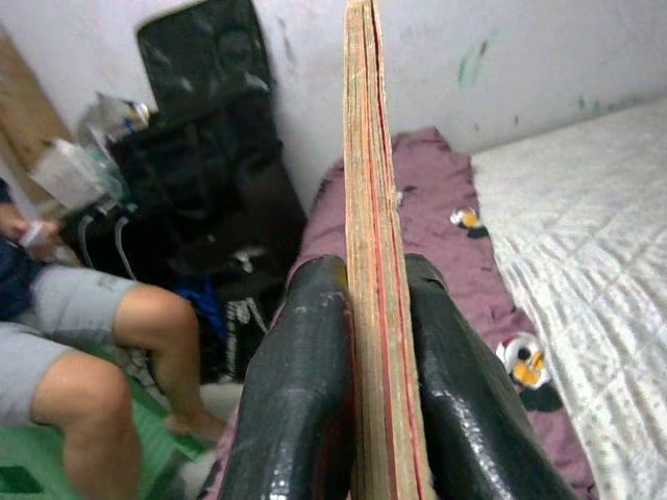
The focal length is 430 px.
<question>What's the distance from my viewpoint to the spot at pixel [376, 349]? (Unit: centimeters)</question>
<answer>Around 6.9 centimeters</answer>
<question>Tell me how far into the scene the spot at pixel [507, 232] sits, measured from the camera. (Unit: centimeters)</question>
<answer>Around 90.7 centimeters</answer>
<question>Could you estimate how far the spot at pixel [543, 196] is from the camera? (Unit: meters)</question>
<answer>Around 0.981 meters</answer>
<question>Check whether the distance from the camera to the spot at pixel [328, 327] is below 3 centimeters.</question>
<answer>No</answer>
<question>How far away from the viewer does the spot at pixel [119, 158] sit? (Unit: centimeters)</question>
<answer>Around 120.9 centimeters</answer>
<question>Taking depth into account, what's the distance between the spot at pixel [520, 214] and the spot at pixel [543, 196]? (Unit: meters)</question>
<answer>Around 0.082 meters</answer>
